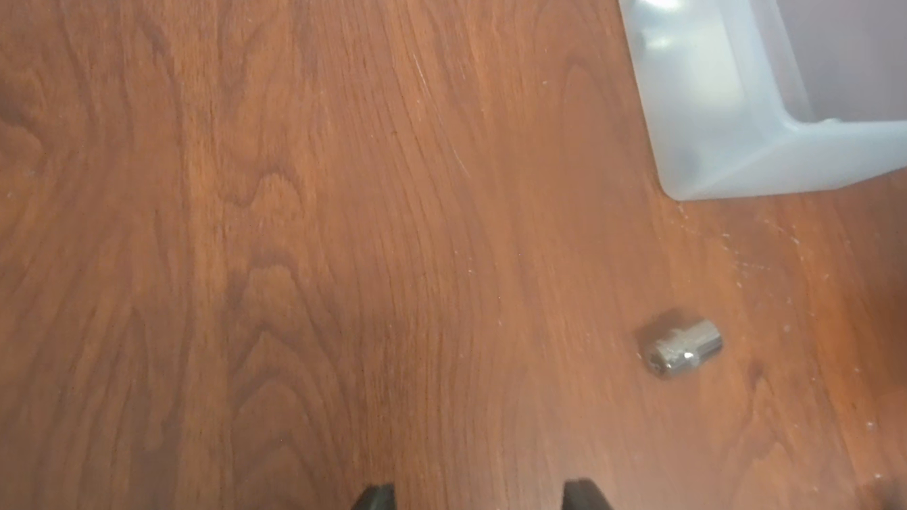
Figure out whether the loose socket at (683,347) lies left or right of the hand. I'd say right.
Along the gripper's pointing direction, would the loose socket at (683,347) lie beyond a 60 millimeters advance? yes
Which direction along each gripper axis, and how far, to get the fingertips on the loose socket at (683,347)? You'd move 75 millimeters right, 24 millimeters down and 72 millimeters forward.
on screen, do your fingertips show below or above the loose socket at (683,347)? The fingertips appear below the loose socket at (683,347) in the photo.
